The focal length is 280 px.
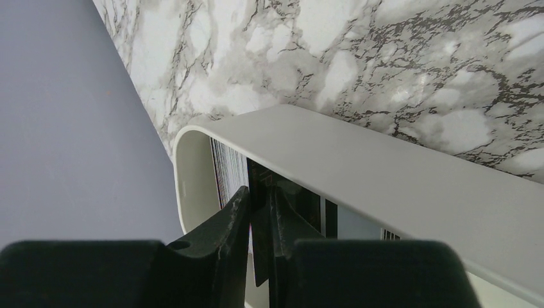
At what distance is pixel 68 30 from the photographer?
1.188 ft

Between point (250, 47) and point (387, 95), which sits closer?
point (387, 95)

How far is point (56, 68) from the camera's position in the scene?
0.339 metres

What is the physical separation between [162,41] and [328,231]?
0.792 ft

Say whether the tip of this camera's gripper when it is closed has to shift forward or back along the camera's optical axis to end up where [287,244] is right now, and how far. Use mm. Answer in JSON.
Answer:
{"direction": "back", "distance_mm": 75}

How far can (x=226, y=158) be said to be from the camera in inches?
6.99

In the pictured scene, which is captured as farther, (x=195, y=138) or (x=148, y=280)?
(x=195, y=138)

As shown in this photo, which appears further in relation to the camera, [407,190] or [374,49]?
[374,49]

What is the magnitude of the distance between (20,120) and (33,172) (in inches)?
2.38

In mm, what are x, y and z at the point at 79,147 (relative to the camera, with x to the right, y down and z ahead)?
(-232, -11, 327)

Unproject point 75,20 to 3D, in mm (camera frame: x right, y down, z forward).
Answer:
(-270, -185, 372)

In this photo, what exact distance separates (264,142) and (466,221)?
0.090m

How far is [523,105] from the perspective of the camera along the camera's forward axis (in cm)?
11.6

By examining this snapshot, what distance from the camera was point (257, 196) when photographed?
145 millimetres

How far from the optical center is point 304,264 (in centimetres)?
3.3

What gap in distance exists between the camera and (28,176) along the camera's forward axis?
0.951 ft

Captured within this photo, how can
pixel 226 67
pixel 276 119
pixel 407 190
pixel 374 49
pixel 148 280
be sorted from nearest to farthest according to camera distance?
pixel 148 280 → pixel 407 190 → pixel 374 49 → pixel 276 119 → pixel 226 67

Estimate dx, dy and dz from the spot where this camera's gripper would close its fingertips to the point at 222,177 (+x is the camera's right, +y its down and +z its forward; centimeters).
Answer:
(-2.8, -0.5, 4.1)

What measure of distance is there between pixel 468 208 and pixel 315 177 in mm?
57

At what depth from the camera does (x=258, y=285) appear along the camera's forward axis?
156 mm

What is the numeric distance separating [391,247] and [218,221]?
70 mm

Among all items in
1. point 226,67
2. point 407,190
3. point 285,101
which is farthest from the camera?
point 226,67

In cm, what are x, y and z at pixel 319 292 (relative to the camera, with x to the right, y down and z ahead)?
(0.5, 1.5, 3.1)

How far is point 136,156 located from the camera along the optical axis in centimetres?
36.4

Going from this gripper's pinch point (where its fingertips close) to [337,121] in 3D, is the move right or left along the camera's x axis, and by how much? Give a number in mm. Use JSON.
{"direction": "right", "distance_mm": 46}

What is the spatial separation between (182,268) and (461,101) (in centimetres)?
14.2

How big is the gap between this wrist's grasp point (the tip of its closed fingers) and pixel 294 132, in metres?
0.038
